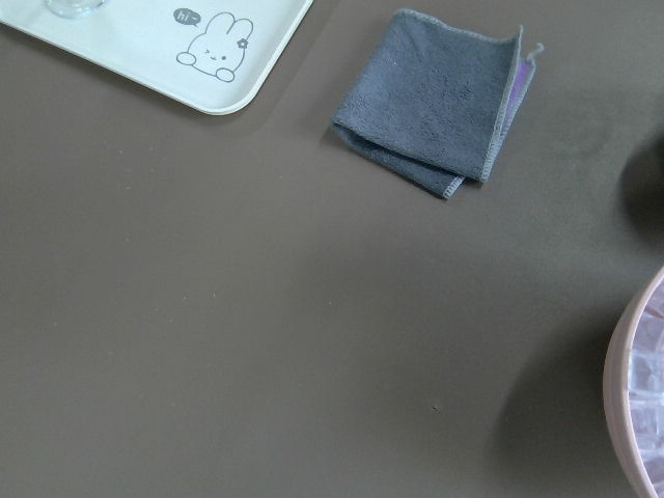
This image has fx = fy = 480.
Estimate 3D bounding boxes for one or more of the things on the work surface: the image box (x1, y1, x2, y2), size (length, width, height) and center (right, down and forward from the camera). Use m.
1. gray microfiber cloth: [332, 9, 544, 198], [0.139, 0.121, 0.022], [0.082, -0.119, 0.375] m

